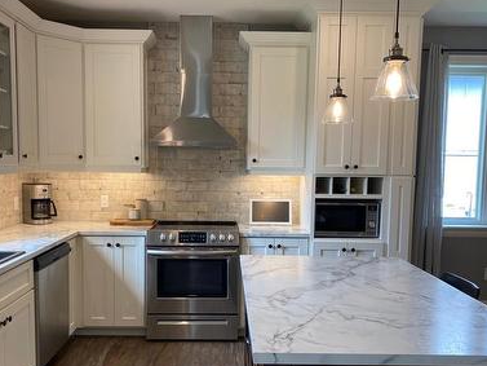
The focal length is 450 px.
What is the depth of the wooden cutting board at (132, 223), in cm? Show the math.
Opposite edges: (109, 222), (155, 222)
True size ~ 40.4 cm
Size in pixels = 155 - 109 = 46 px
Depth = focal length * true size / size in pixels = 450 * 40.4 / 46 = 395.2 cm
